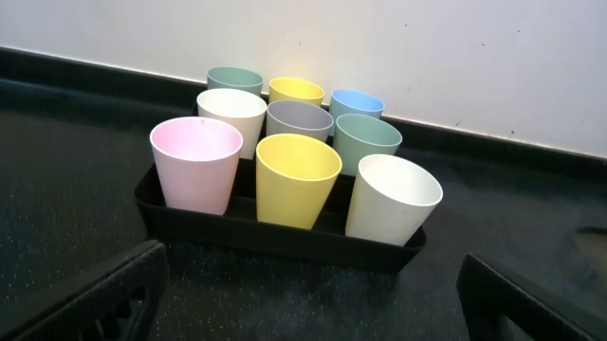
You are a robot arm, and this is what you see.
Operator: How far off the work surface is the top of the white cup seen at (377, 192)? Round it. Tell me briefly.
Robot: It reaches 9 centimetres.
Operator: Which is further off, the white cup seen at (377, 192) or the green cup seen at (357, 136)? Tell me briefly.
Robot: the green cup
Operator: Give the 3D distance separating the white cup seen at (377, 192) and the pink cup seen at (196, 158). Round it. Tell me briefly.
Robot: Estimated: 17 centimetres.
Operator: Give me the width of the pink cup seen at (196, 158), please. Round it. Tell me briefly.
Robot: The pink cup seen at (196, 158): about 7 centimetres.
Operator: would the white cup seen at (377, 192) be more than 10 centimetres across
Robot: No
